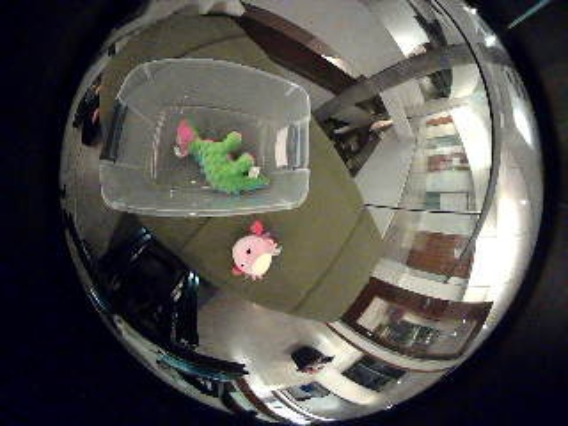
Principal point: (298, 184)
### Pixel (348, 157) is it farther from camera than pixel (400, 199)? Return a boolean.
True

### depth from camera for pixel (386, 220)
Answer in m.
About 2.25 meters.

### Can you estimate how far pixel (306, 249) is from pixel (386, 220) in m?
About 2.43 meters.

### distance from camera to pixel (405, 277) in m?
About 1.49 meters.

